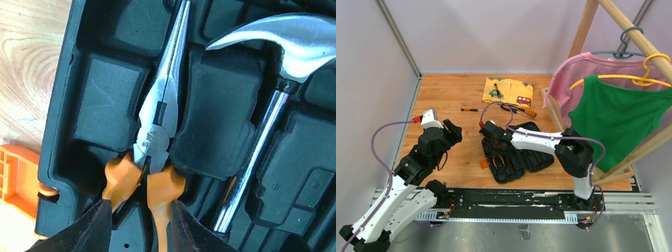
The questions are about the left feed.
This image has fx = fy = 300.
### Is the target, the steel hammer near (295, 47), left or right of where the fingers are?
right

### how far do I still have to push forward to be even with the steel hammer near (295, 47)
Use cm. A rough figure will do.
around 3 centimeters

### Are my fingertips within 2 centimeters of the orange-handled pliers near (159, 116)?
no

